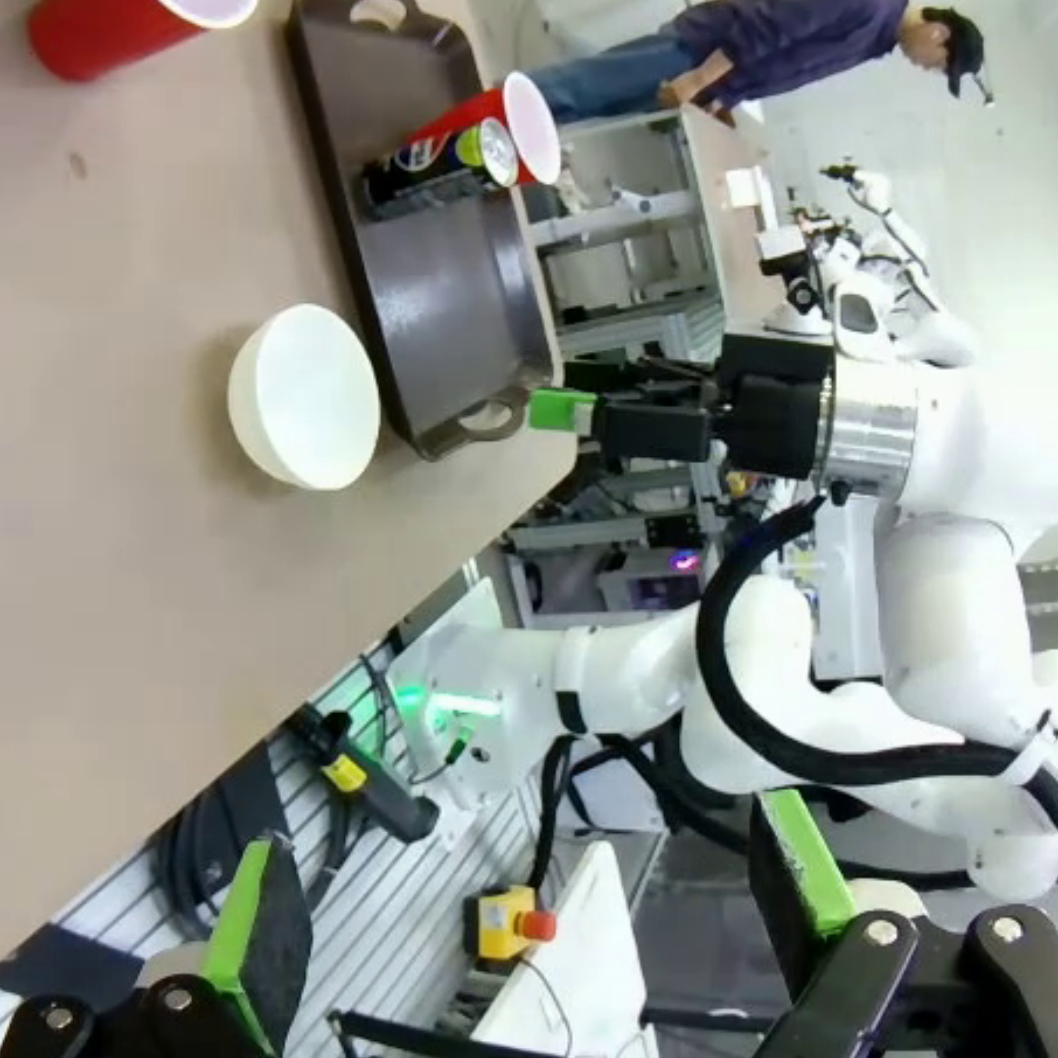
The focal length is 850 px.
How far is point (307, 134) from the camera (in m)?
0.67
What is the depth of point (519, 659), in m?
0.94
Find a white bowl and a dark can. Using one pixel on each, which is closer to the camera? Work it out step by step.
White bowl: pixel (302, 388), depth ≈ 54.2 cm
Dark can: pixel (437, 171), depth ≈ 61.5 cm
Compare the depths: 54.2 < 61.5
Closer: white bowl
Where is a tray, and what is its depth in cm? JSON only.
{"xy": [442, 279], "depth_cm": 76.1}
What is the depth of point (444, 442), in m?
0.74
